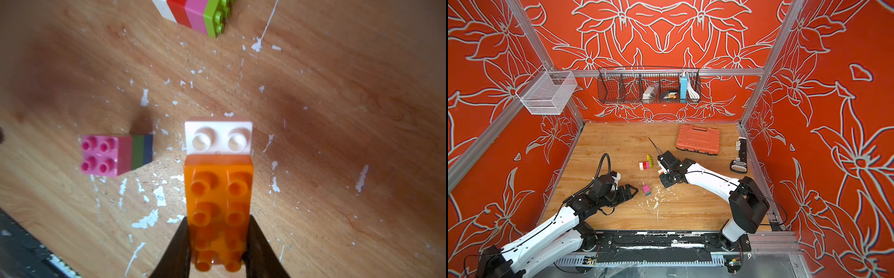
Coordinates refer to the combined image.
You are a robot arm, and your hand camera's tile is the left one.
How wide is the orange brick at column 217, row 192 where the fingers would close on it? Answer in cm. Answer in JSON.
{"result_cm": 3.1}
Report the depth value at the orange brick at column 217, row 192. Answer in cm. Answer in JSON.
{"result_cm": 7.5}
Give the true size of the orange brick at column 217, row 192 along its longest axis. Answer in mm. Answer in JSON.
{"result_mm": 55}
